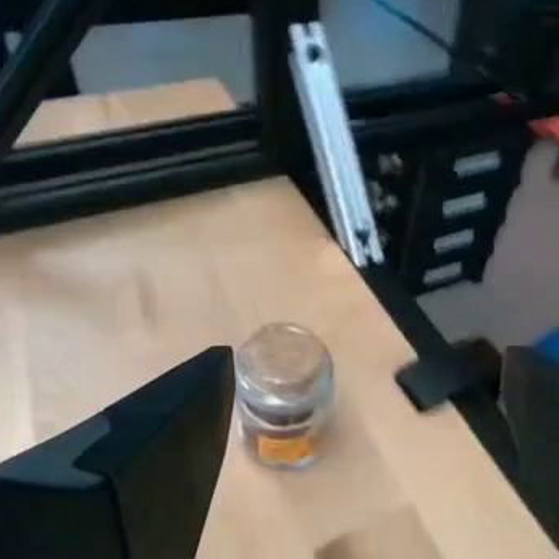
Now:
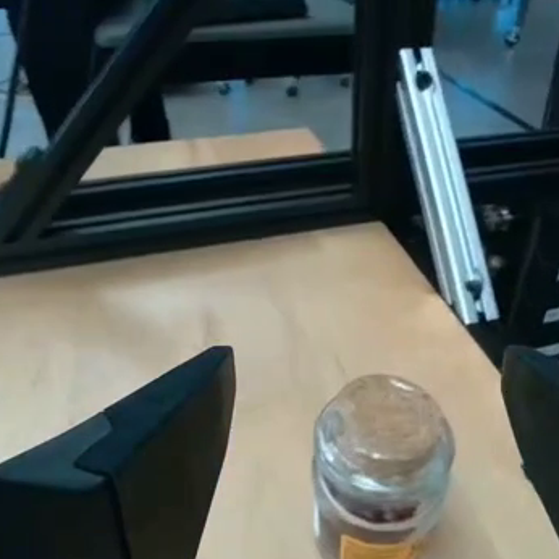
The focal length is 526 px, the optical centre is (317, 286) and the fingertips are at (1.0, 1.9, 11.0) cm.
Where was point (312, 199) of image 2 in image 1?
[224, 159]
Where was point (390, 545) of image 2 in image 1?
[293, 439]
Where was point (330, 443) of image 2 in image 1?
[245, 375]
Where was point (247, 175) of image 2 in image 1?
[162, 136]
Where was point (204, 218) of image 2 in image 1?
[127, 183]
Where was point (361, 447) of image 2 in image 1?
[267, 376]
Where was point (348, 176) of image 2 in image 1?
[254, 133]
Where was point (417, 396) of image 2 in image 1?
[305, 337]
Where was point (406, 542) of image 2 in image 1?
[304, 436]
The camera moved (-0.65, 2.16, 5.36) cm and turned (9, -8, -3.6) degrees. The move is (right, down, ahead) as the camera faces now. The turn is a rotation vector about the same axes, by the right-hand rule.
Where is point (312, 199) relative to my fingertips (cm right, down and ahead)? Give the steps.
In image 1: (224, 159)
Lens distortion: small
With the camera's turn undone = (224, 159) rotated by (-9, 8, 3.6) degrees = (305, 242)
Shift in y = 242 - 199 = 43 px
Pixels from centre = 242 - 286 = -44 px
Depth = (focal length * move down - pixels from centre * move ahead) / shift = (526 * 2.16 - (-44) * 5.36) / 43 = (1136.16 - (-235.84)) / 43 = 1372 / 43 = 31.9 cm
Right of the camera = (x - centre x) * depth / focal length = (312 - 317) * 31.9 / 526 = -0.3 cm
Down from the camera = (y - centre y) * depth / focal length = (199 - 286) * 31.9 / 526 = -5.3 cm
Offset = (right, down, depth) - fingertips = (-0.3, -5.3, 31.9) - (1.0, 1.9, 11.0) = (-1.3, -7.2, 20.9) cm
Would closing now pinch that exact spot? no
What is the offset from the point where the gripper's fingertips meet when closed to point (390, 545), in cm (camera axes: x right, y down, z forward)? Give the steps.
In image 1: (293, 439)
Lens distortion: small, but the parallax is too slight for a reliable depth
Depth by eye ~ 14.4 cm
Right of the camera = (x - centre x) * depth / focal length = (390 - 317) * 14.4 / 526 = 2.0 cm
Down from the camera = (y - centre y) * depth / focal length = (545 - 286) * 14.4 / 526 = 7.1 cm
Offset = (right, down, depth) - fingertips = (2.0, 7.1, 14.4) - (1.0, 1.9, 11.0) = (1.0, 5.2, 3.4) cm
Would closing now pinch that exact spot? no
